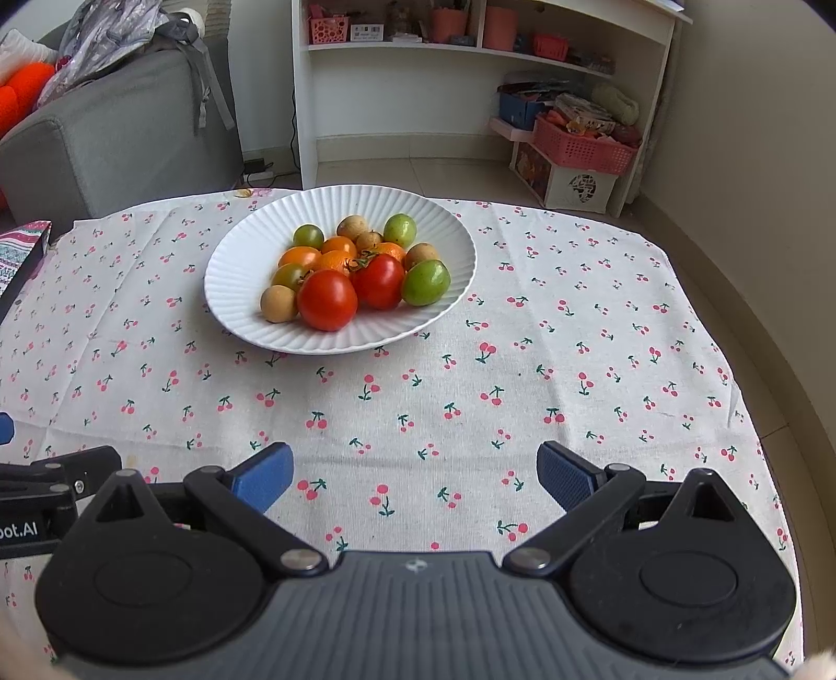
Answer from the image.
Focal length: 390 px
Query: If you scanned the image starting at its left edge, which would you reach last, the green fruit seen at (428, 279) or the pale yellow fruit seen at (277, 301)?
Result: the green fruit
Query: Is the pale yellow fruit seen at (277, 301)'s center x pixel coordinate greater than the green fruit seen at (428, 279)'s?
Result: no
